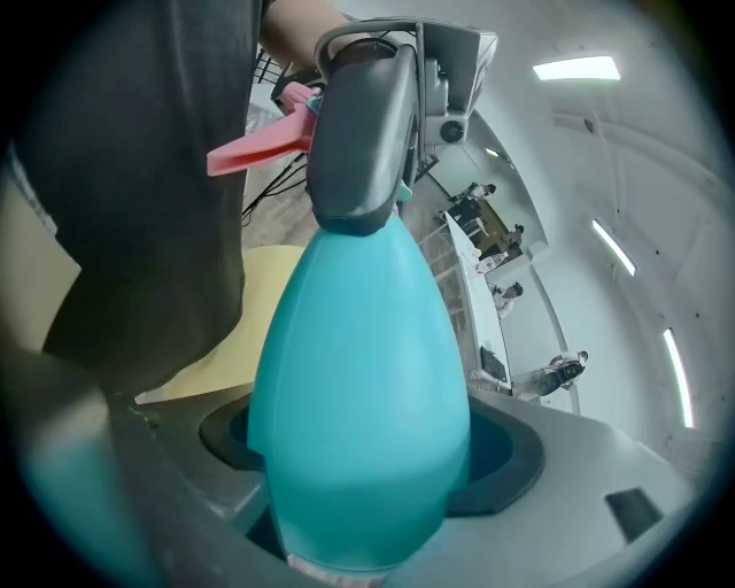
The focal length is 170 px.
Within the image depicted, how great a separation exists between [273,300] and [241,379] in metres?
0.198

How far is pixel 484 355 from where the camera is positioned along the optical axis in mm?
840

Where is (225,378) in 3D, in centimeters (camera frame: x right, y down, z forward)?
(-27.8, 16.7, 27.3)

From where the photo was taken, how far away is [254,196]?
152.4 cm

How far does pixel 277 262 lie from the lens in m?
0.449

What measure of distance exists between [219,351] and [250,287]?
167 millimetres

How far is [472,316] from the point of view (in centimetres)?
102.7

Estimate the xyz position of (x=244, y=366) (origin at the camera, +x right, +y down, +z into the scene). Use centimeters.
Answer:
(-25.2, 15.0, 30.5)

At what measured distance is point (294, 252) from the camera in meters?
0.493

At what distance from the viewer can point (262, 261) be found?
1.393 feet

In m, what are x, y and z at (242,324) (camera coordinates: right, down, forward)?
(-0.272, 0.065, 0.339)

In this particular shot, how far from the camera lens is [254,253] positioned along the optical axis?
0.418m

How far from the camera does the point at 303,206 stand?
1857mm

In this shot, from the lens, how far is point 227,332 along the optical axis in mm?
309
